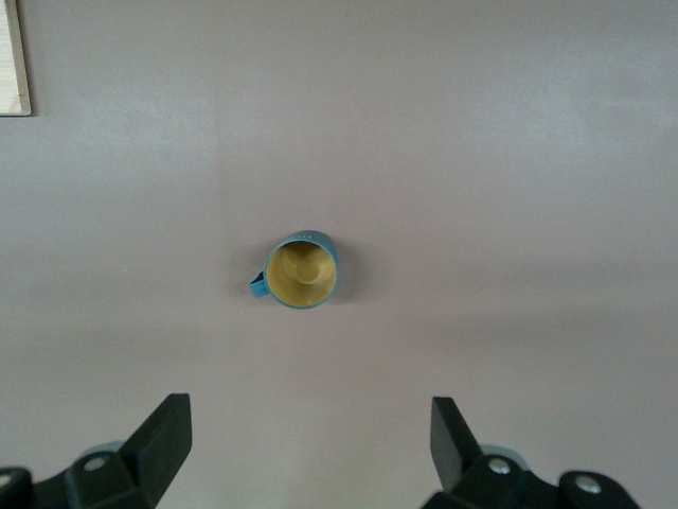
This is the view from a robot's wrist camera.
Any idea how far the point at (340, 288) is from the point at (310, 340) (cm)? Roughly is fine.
Approximately 9 cm

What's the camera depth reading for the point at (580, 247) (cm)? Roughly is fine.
Approximately 54 cm

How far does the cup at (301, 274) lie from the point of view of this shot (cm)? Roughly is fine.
Approximately 56 cm

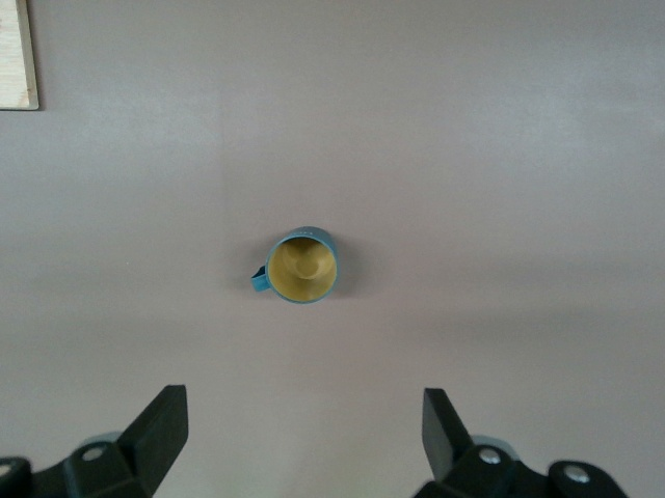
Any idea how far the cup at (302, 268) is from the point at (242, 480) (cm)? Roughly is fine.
Approximately 36 cm

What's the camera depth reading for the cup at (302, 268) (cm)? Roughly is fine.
Approximately 56 cm

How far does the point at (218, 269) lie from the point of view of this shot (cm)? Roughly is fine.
Approximately 56 cm

